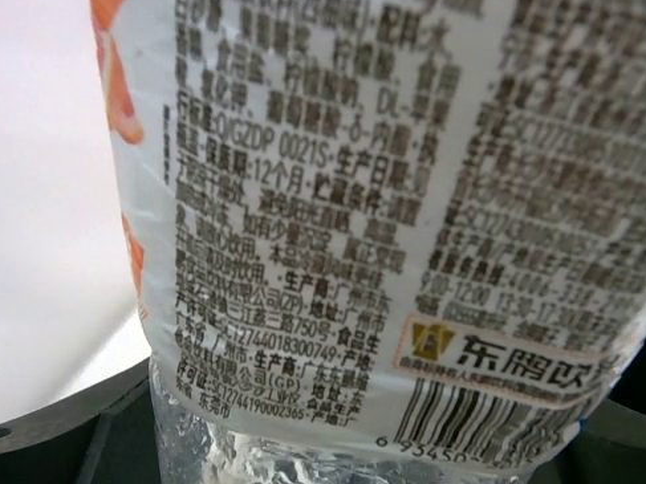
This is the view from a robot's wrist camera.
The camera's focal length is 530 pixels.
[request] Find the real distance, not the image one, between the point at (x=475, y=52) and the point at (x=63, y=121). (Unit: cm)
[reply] 73.1 cm.
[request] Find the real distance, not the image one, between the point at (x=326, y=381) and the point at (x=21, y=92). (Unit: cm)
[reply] 70.0 cm.
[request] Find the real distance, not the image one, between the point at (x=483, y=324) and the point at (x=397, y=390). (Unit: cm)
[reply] 1.5 cm.
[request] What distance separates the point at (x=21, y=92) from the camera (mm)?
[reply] 641 mm.
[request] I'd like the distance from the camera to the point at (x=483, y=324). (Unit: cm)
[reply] 5.9 cm.
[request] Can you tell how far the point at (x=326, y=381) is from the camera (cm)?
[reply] 6.7 cm.
